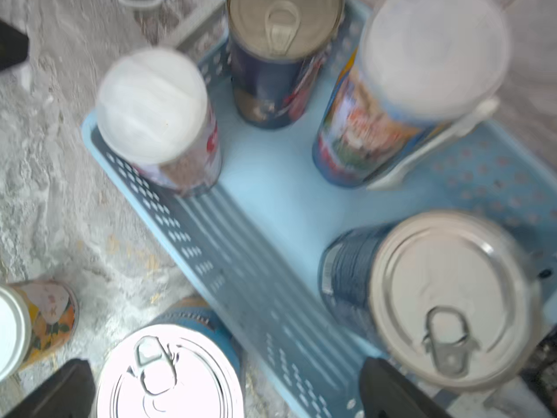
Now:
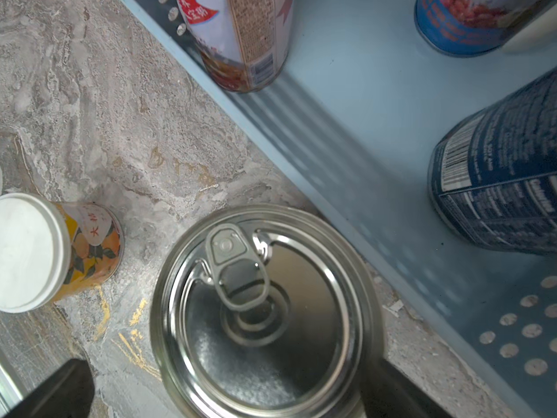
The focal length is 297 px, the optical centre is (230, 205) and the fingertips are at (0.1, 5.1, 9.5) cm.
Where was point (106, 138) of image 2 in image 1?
[69, 222]
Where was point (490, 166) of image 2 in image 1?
[338, 287]
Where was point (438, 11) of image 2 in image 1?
[321, 160]
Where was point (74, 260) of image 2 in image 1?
[33, 340]
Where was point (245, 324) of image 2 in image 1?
[158, 407]
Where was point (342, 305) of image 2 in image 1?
[224, 397]
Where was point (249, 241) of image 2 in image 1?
[165, 349]
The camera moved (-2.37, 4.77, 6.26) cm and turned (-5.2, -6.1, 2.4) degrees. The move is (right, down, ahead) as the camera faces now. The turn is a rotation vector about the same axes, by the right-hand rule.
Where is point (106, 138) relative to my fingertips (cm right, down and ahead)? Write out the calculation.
Same point in image 1: (69, 222)
Lens distortion: small, but non-square pixels can throw off triangulation
Depth ≈ 25.0 cm
Right of the camera ≈ -10.5 cm
Down from the camera ≈ -5.3 cm
Offset = (right, down, depth) - fingertips = (-10.5, -5.3, 25.0) - (0.1, 5.1, 9.5) = (-10.6, -10.4, 15.5) cm
Between the fingers? no
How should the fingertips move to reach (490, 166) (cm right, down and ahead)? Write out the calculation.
Same point in image 1: (338, 287)
Lens distortion: small
Corrected for the turn = (338, 287) rotated by (5.2, 6.1, -2.4) degrees = (376, 256)
Disparity in x = 376 - 490 = -114 px
Pixels from centre = 376 - 230 = 146 px
Depth = (focal length * move right - pixels from centre * move ahead) / disparity = (297 * (-2.37) - 146 * 6.26) / (-114) = (-703.89 - 913.96) / (-114) = -1617.85 / (-114) = 14.2 cm
Right of the camera ≈ 12.5 cm
Down from the camera ≈ -1.7 cm
Offset = (right, down, depth) - fingertips = (12.5, -1.7, 14.2) - (0.1, 5.1, 9.5) = (12.4, -6.8, 4.7) cm
Between the fingers? no
